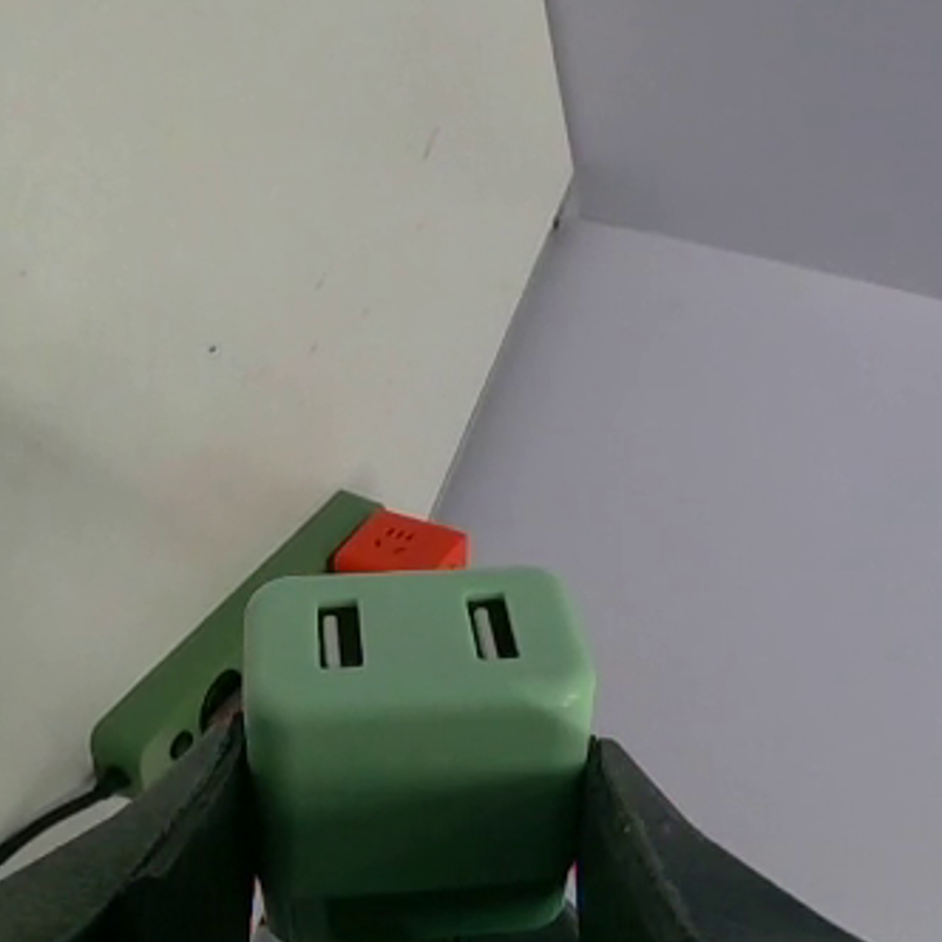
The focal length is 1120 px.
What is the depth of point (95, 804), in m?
0.555
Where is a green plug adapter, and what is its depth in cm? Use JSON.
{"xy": [415, 702], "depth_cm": 12.5}
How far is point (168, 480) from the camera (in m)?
0.525
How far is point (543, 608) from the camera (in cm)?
13.4
